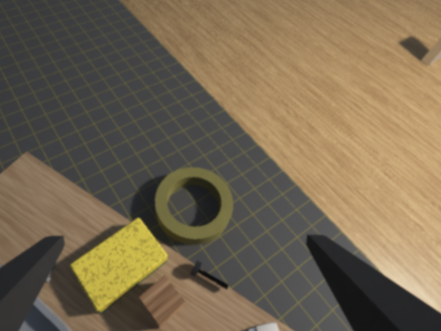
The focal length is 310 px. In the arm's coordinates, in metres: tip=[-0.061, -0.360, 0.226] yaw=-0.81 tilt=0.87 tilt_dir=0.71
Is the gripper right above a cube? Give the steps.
Cube: at (162, 301)
Spot straight below the gripper: (169, 323)
Offset right in the picture ≈ -0.010 m
Offset up in the picture ≈ 0.018 m
Picture right, in the arm's axes = (cos(yaw), sin(yaw)) = (cos(-0.81), sin(-0.81)) = (0.689, -0.724)
Picture up, in the arm's axes = (-sin(yaw), cos(yaw)) = (0.724, 0.689)
Move = offset right × picture right + offset up × picture up = -0.010 × (0.689, -0.724) + 0.018 × (0.724, 0.689) = (0.006, 0.020) m
New position = tip + move = (-0.061, -0.360) + (0.006, 0.020) = (-0.055, -0.340) m
Length of the move = √(0.006² + 0.020²) = 0.021 m
Lined up (within 0.02 m)? 0.021 ≥ 0.02, so no
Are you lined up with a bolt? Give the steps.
Bolt: at (208, 276)
Spot straight below the gripper: (169, 323)
Offset right in the picture ≈ 0.046 m
Offset up in the picture ≈ 0.051 m
Picture right, in the arm's axes = (cos(yaw), sin(yaw)) = (cos(-0.81), sin(-0.81)) = (0.689, -0.724)
Picture up, in the arm's axes = (-sin(yaw), cos(yaw)) = (0.724, 0.689)
Move = offset right × picture right + offset up × picture up = 0.046 × (0.689, -0.724) + 0.051 × (0.724, 0.689) = (0.069, 0.002) m
New position = tip + move = (-0.061, -0.360) + (0.069, 0.002) = (0.008, -0.358) m
Length of the move = √(0.069² + 0.002²) = 0.069 m
Lined up (within 0.02 m)? 0.069 ≥ 0.02, so no
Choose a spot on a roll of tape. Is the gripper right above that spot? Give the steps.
Roll of tape: at (201, 181)
Spot straight below the gripper: (169, 323)
Offset right in the picture ≈ 0.041 m
Offset up in the picture ≈ 0.185 m
Picture right, in the arm's axes = (cos(yaw), sin(yaw)) = (cos(-0.81), sin(-0.81)) = (0.689, -0.724)
Picture up, in the arm's axes = (-sin(yaw), cos(yaw)) = (0.724, 0.689)
Move = offset right × picture right + offset up × picture up = 0.041 × (0.689, -0.724) + 0.185 × (0.724, 0.689) = (0.162, 0.098) m
New position = tip + move = (-0.061, -0.360) + (0.162, 0.098) = (0.101, -0.262) m
Length of the move = √(0.162² + 0.098²) = 0.189 m
Lined up (within 0.02 m)? 0.189 ≥ 0.02, so no
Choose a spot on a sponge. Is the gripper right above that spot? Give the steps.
Sponge: at (118, 264)
Spot straight below the gripper: (169, 323)
Offset right in the picture ≈ -0.064 m
Offset up in the picture ≈ 0.059 m
Picture right, in the arm's axes = (cos(yaw), sin(yaw)) = (cos(-0.81), sin(-0.81)) = (0.689, -0.724)
Picture up, in the arm's axes = (-sin(yaw), cos(yaw)) = (0.724, 0.689)
Move = offset right × picture right + offset up × picture up = -0.064 × (0.689, -0.724) + 0.059 × (0.724, 0.689) = (-0.001, 0.087) m
New position = tip + move = (-0.061, -0.360) + (-0.001, 0.087) = (-0.062, -0.273) m
Length of the move = √((-0.001)² + 0.087²) = 0.087 m
Lined up (within 0.02 m)? 0.087 ≥ 0.02, so no
